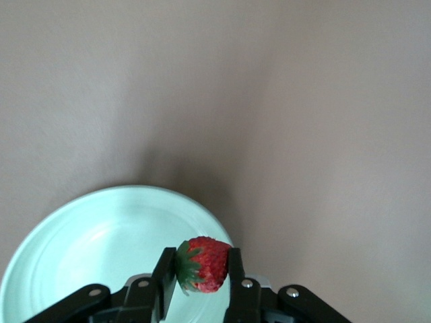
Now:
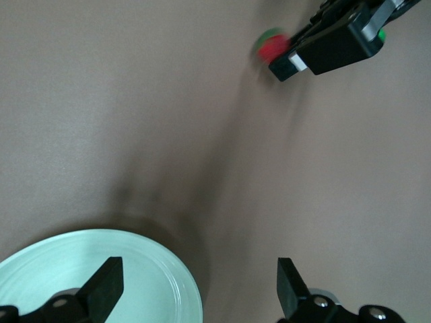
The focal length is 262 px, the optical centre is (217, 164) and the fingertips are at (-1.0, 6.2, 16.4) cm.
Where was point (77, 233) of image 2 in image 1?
[112, 192]
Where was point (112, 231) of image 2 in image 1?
[145, 189]
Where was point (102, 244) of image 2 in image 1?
[135, 204]
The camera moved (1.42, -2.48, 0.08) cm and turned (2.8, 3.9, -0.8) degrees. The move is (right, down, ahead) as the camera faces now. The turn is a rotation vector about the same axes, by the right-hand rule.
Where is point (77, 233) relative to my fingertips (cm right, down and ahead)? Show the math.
Match in image 1: (112, 192)
Lens distortion: small
With the camera's turn undone = (112, 192) rotated by (-2.8, -3.9, 0.8) degrees = (89, 204)
Shift in y = 204 - 233 = -29 px
Pixels from centre = 204 - 164 = 40 px
Depth = (focal length * move down - pixels from centre * move ahead) / shift = (262 * (-2.48) - 40 * 0.08) / (-29) = (-649.76 - 3.2) / (-29) = -652.96 / (-29) = 22.5 cm
Right of the camera = (x - centre x) * depth / focal length = (77 - 217) * 22.5 / 262 = -12.0 cm
Down from the camera = (y - centre y) * depth / focal length = (233 - 164) * 22.5 / 262 = 5.9 cm
Offset = (right, down, depth) - fingertips = (-12.0, 5.9, 22.5) - (-1.0, 6.2, 16.4) = (-11.0, -0.3, 6.1) cm
Would the fingertips close on that exact spot? no
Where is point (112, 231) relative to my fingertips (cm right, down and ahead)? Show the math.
Match in image 1: (145, 189)
Lens distortion: small
With the camera's turn undone = (145, 189) rotated by (-2.8, -3.9, 0.8) degrees = (124, 202)
Shift in y = 202 - 231 = -29 px
Pixels from centre = 202 - 164 = 38 px
Depth = (focal length * move down - pixels from centre * move ahead) / shift = (262 * (-2.48) - 38 * 0.08) / (-29) = (-649.76 - 3.04) / (-29) = -652.8 / (-29) = 22.5 cm
Right of the camera = (x - centre x) * depth / focal length = (112 - 217) * 22.5 / 262 = -9.0 cm
Down from the camera = (y - centre y) * depth / focal length = (231 - 164) * 22.5 / 262 = 5.8 cm
Offset = (right, down, depth) - fingertips = (-9.0, 5.8, 22.5) - (-1.0, 6.2, 16.4) = (-8.0, -0.4, 6.1) cm
Would the fingertips close on that exact spot? no
